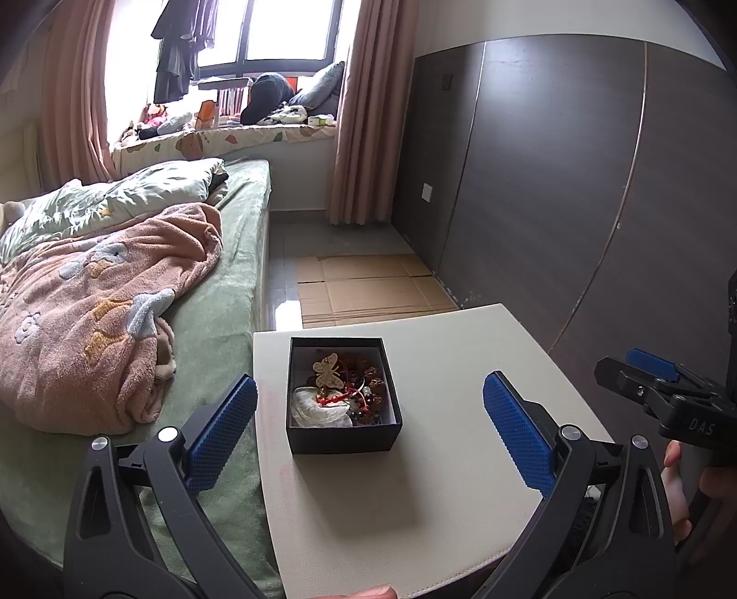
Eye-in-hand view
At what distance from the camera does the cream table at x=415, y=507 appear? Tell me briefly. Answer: The depth is 21.5 cm.
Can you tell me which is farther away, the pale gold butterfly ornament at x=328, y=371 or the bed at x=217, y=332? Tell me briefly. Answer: the bed
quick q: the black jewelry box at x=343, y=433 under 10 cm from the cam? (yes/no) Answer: No
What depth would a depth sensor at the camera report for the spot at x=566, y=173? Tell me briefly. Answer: Approximately 62.4 cm.
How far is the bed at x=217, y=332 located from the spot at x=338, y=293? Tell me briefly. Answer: Around 88.5 cm, point to point.
